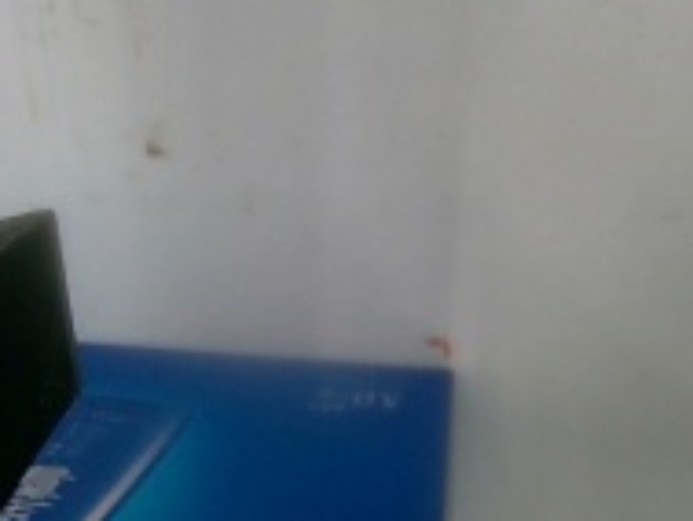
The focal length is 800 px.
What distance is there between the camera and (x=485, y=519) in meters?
0.348

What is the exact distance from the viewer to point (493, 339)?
0.317m

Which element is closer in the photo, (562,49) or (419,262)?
(562,49)

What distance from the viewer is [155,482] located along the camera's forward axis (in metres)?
0.259

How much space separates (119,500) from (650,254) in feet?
0.668

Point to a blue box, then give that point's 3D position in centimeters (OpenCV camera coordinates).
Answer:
(229, 508), at (-3.5, 7.4, 24.6)

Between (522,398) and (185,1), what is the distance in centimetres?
20.2

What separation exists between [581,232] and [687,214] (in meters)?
0.039

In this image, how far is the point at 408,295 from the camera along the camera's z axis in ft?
1.037

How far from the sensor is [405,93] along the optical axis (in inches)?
11.35

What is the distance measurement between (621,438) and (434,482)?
0.359 ft

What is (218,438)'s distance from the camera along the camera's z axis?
0.922 feet

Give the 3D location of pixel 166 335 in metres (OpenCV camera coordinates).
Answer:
(-0.075, 0.031, 0.339)

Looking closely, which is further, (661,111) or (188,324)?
(188,324)

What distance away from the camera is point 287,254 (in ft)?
1.042

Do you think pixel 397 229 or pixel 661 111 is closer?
pixel 661 111

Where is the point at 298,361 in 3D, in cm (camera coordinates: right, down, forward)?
(-1.9, 4.1, 33.2)

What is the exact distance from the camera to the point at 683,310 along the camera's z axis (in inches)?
11.87
